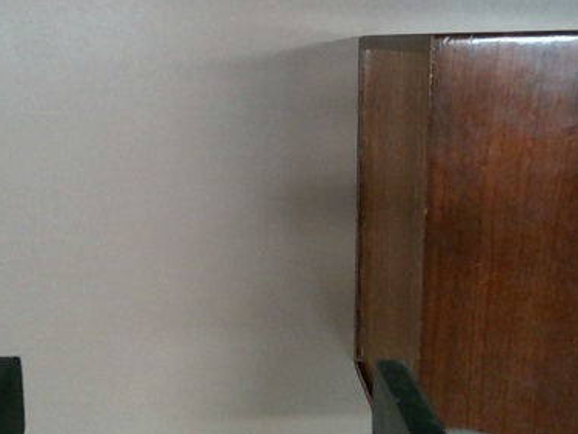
est. distance point (557, 62) to point (146, 162) (inches):
14.7
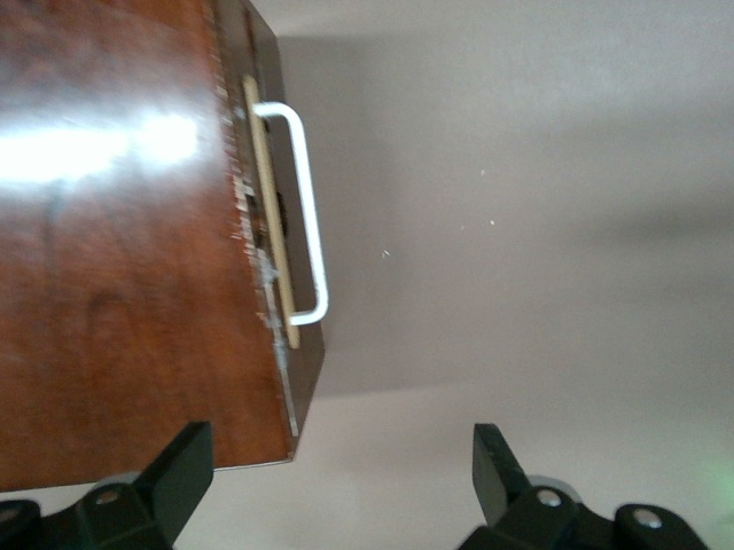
est. distance point (446, 296) to point (599, 171) (inches):
8.3
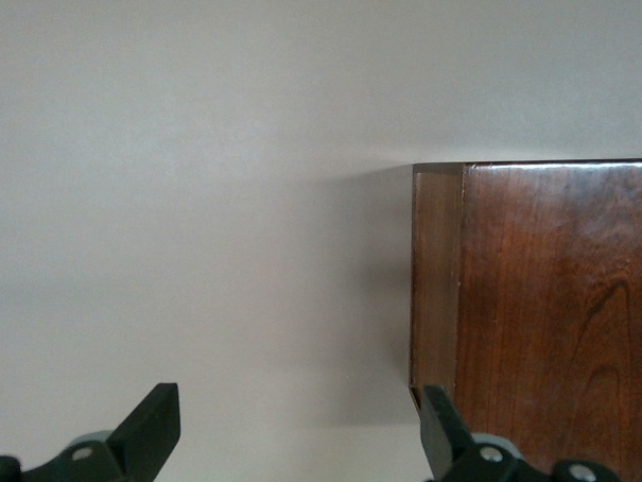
est. distance point (635, 320) to point (319, 271) (inches):
14.8
